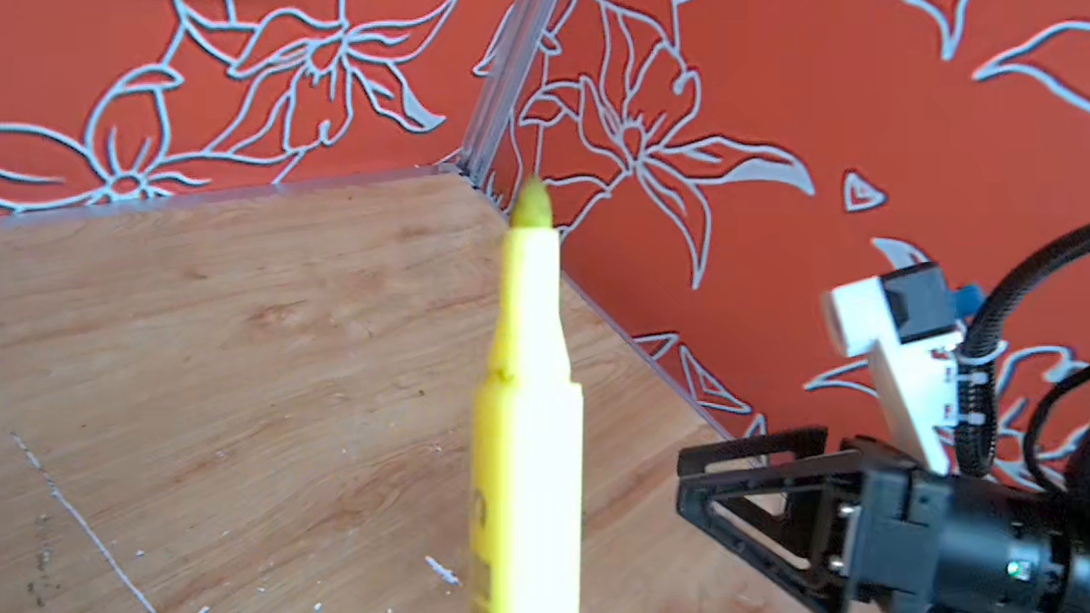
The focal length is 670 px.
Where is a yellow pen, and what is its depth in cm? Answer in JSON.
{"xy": [526, 471], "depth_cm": 8.4}
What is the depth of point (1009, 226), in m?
0.592
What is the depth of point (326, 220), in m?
0.718
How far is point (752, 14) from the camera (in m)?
0.687
